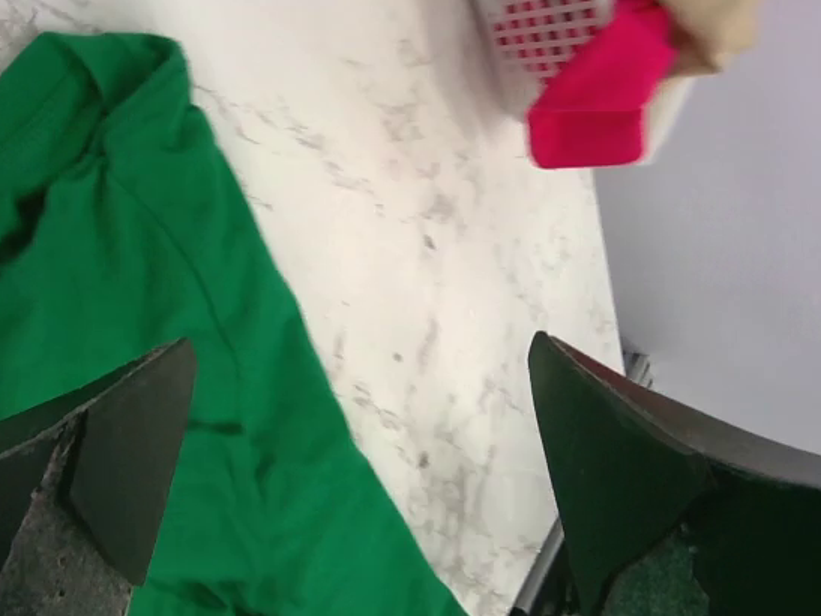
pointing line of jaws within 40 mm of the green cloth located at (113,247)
no
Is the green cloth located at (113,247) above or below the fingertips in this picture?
above
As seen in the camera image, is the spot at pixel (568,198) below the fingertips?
no
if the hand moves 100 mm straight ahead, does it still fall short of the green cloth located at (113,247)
no
